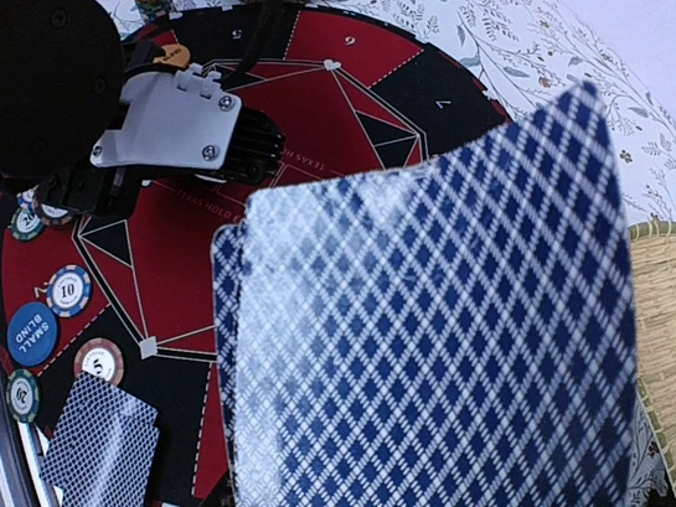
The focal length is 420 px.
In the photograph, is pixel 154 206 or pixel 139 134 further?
pixel 154 206

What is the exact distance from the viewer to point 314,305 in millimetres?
62

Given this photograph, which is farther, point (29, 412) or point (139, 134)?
point (29, 412)

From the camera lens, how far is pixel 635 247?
0.940 ft

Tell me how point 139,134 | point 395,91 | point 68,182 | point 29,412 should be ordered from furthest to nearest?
point 395,91 → point 29,412 → point 68,182 → point 139,134

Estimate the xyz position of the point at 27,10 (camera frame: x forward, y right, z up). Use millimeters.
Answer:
(78, -83, 64)

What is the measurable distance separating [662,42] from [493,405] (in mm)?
557

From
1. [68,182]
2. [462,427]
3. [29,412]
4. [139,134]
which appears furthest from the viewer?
[29,412]

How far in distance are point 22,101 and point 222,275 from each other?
3.35 inches

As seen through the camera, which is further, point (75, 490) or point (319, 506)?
point (75, 490)

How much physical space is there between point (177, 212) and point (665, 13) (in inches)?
22.38

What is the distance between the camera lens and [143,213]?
0.296 metres

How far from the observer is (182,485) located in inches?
8.80

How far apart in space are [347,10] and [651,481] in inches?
20.97

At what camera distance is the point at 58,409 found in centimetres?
23.2

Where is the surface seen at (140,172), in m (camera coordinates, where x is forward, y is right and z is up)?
(0.207, -0.106, 0.043)

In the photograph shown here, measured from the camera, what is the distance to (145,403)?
24.2 cm

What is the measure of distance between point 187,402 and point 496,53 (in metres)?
0.435

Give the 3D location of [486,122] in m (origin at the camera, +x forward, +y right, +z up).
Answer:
(0.352, 0.134, 0.118)

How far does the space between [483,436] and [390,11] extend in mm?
470

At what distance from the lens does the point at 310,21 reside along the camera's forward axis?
1.299 feet

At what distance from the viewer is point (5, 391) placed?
0.805ft

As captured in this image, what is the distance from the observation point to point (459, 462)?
5.0cm
